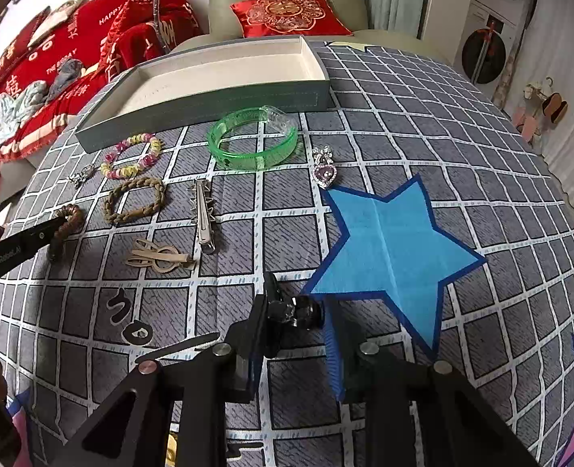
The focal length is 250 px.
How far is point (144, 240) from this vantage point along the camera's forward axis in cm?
15.1

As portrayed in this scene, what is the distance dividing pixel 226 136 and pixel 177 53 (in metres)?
0.267

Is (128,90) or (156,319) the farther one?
(128,90)

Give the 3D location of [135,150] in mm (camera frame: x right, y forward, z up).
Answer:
(-156, 210, 86)

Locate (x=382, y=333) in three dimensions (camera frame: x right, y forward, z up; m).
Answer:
(0.051, 0.118, -0.053)

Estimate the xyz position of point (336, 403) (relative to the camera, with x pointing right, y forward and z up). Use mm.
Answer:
(24, 100, -83)

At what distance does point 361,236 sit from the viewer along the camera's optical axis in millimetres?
150

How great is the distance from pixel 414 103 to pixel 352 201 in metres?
0.193

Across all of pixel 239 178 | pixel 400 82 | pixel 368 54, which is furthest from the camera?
pixel 368 54

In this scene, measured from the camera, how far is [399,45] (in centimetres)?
61.8

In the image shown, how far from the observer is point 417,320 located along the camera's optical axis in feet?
0.394

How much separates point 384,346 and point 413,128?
0.209m

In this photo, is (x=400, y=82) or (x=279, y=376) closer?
(x=279, y=376)

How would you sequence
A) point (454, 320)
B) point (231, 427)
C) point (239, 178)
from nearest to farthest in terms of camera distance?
point (231, 427) < point (454, 320) < point (239, 178)

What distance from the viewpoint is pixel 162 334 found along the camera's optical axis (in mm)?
120

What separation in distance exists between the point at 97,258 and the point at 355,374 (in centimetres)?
18.5

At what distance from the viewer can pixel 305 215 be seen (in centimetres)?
15.9

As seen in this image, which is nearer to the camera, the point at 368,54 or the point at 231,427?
the point at 231,427

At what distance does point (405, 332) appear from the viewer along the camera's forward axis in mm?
117

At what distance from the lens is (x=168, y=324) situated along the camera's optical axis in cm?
12.4

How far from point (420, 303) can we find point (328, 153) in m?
0.128

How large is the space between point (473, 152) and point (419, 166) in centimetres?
9.2

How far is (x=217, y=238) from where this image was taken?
0.496ft
